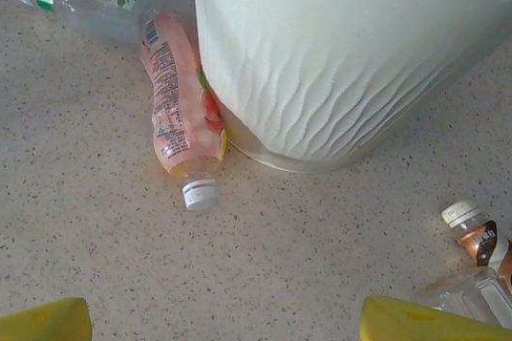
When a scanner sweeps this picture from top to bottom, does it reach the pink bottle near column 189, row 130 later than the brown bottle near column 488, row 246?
no
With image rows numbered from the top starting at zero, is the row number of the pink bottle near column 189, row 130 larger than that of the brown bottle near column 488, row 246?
no
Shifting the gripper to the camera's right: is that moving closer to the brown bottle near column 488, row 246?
yes
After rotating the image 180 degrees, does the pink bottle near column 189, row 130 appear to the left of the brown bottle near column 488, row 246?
no
